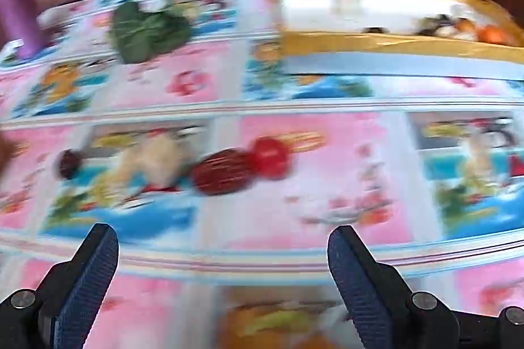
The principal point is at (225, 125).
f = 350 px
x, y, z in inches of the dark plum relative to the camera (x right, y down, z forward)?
(-5.1, 0.9, 10.9)

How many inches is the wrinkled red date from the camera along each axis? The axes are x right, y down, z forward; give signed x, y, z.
(0.1, 1.0, 9.2)

